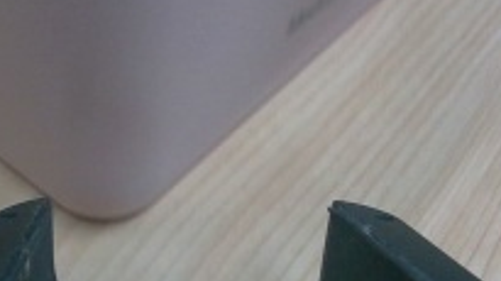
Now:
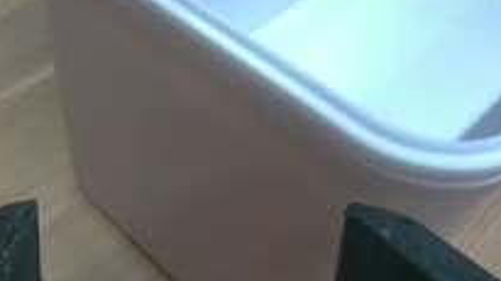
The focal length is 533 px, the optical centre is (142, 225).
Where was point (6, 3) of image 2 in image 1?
out of view
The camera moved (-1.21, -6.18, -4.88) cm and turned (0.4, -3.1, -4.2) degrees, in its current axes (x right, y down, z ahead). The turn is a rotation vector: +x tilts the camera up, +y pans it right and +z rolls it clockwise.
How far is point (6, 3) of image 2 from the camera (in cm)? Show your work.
Match in image 1: out of view, so can't triangulate
Depth ~ 34.9 cm
